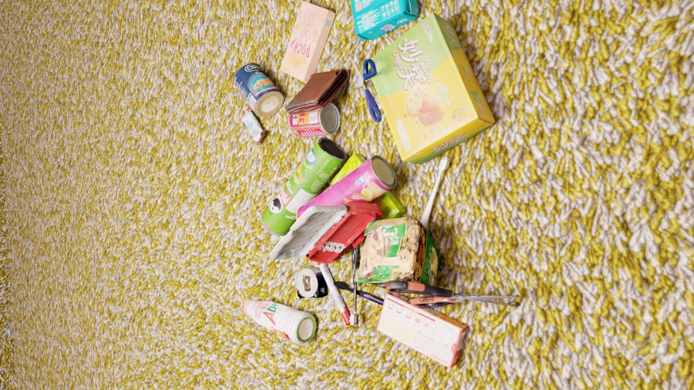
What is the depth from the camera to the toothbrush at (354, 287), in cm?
98.5
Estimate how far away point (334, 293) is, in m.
1.020
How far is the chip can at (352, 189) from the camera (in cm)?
94.5
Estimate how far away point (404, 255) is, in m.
0.810
